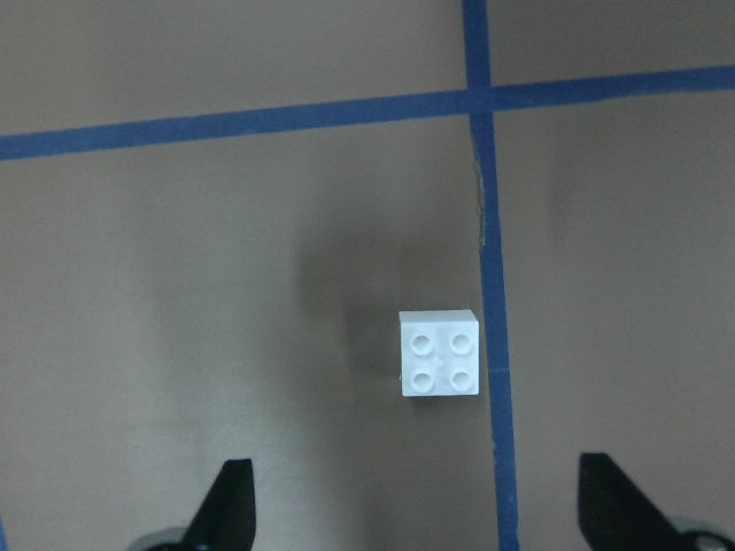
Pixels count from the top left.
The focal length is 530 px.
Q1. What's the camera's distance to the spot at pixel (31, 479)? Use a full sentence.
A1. From the viewpoint of this photo, the spot at pixel (31, 479) is 245 millimetres away.

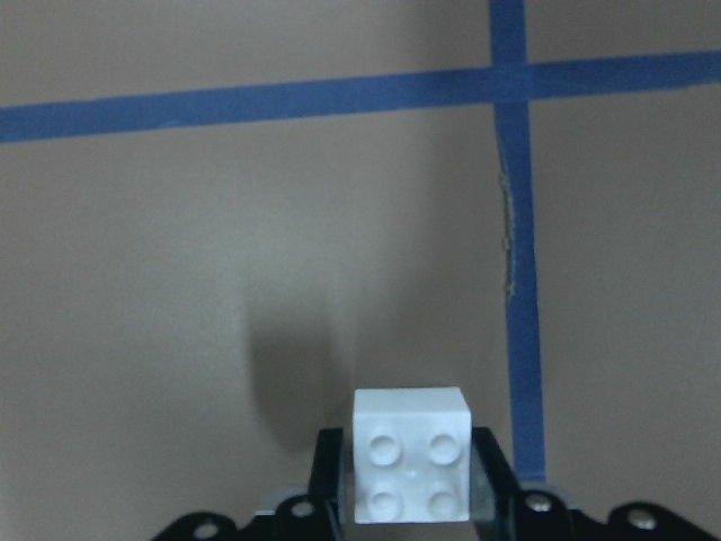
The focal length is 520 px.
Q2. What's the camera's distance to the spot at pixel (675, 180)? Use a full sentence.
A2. From the viewpoint of this photo, the spot at pixel (675, 180) is 153 millimetres away.

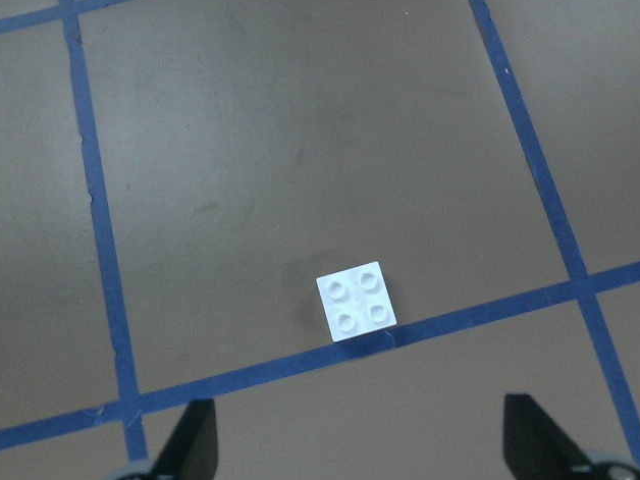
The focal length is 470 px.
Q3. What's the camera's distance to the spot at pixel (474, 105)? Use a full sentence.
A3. From the viewpoint of this photo, the spot at pixel (474, 105) is 268 millimetres away.

